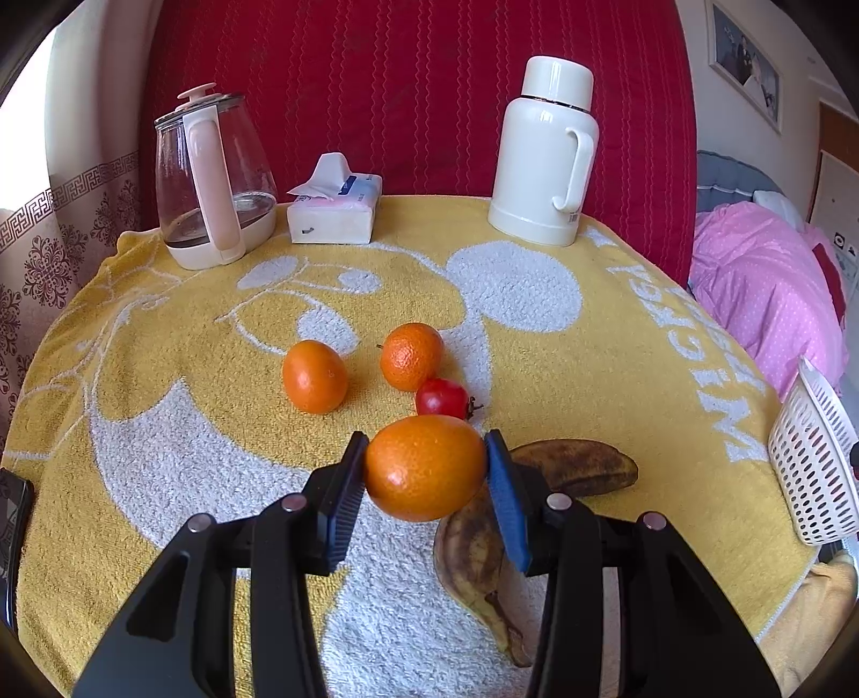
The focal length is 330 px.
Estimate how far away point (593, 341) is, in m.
0.242
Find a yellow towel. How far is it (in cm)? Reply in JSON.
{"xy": [188, 457], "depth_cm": 14.5}
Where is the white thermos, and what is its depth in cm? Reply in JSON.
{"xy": [543, 156], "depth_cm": 30.5}
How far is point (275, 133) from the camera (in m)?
0.572
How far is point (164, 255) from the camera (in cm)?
31.0
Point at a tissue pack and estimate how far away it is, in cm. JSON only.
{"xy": [333, 210], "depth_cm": 30.7}
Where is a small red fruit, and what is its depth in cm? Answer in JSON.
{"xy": [441, 399], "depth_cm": 16.7}
